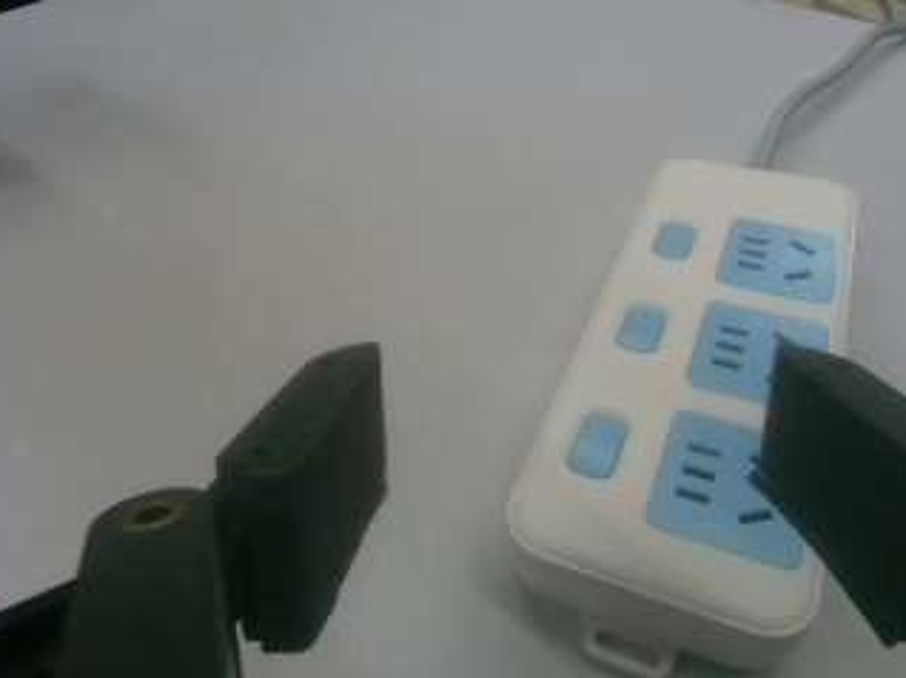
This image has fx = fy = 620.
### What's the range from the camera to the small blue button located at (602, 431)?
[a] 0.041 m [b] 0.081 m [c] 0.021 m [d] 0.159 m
d

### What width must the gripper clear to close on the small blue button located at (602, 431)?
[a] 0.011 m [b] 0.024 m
a

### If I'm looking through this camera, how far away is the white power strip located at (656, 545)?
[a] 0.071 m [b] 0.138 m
b

